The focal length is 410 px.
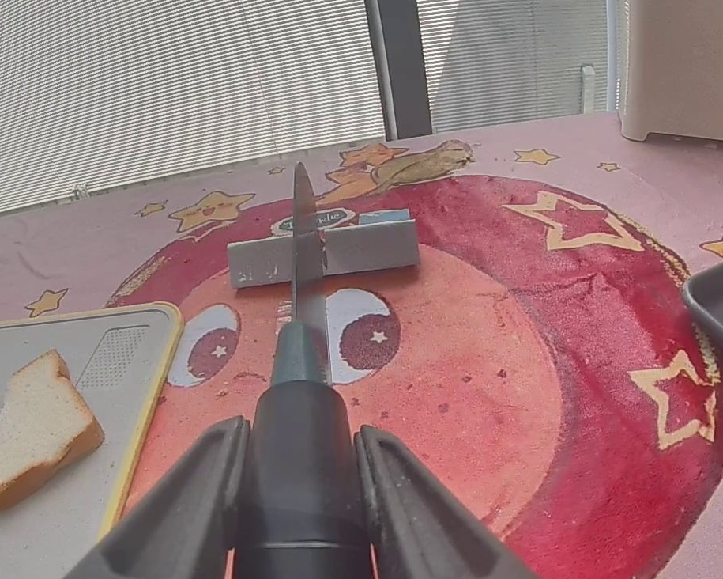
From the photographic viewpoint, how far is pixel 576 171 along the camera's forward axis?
0.32 meters

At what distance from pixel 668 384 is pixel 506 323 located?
0.08 meters

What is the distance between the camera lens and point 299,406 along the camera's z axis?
92 mm

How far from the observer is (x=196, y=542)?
0.06 meters

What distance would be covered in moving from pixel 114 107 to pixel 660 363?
3.207 ft

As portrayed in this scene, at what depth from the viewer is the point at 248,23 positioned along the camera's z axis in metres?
0.67

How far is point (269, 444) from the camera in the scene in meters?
0.08

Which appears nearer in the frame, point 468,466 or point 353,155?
point 468,466

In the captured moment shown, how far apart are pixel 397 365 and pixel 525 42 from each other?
796 millimetres

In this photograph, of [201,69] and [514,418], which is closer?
[514,418]

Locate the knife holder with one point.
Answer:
(325, 245)

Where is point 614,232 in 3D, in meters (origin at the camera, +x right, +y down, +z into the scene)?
(0.162, -0.031, 0.243)

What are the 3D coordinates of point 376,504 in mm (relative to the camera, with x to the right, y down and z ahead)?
(4, 41, 76)

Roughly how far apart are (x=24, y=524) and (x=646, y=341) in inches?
10.84

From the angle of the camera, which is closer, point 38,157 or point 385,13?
point 385,13

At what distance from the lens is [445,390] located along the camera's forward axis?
17.4cm

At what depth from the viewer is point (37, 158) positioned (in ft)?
2.60

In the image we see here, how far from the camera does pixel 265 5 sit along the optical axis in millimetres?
645
